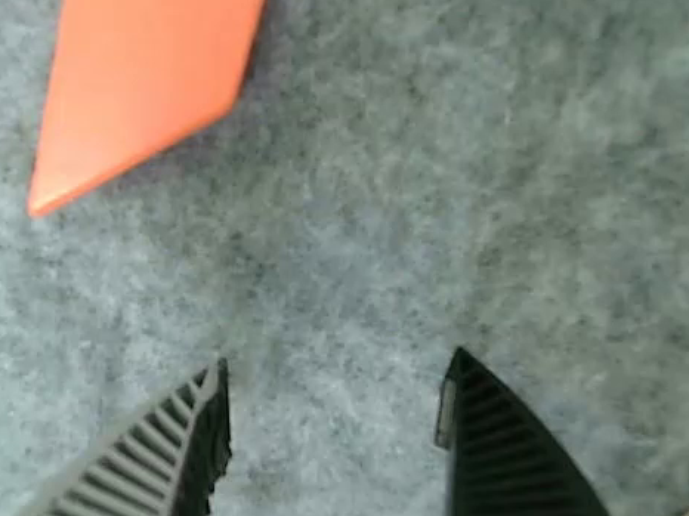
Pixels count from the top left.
How far back from the lens is the surface at x=34, y=172 (cm)? Roughly is fine. Answer in a sentence.
From the lens, the surface at x=34, y=172 is about 10 centimeters away.
Estimate depth: the surface at x=181, y=30. (in cm) Roughly is fine. Answer in a sentence.
Looking through the camera, the surface at x=181, y=30 is about 9 centimeters away.
At what distance from the camera does the surface at x=181, y=14 appear (cm)? Roughly is fine. Answer in a sentence.
Looking through the camera, the surface at x=181, y=14 is about 9 centimeters away.
depth from camera for the surface at x=618, y=413
(in cm) Roughly is fine. Answer in a sentence.
The camera sees the surface at x=618, y=413 at a depth of 13 centimeters.
Which of the two, the surface at x=581, y=154 or the surface at x=226, y=48, is further from the camera? Answer in a sentence.
Of the surface at x=581, y=154 and the surface at x=226, y=48, the camera is farther from the surface at x=581, y=154.
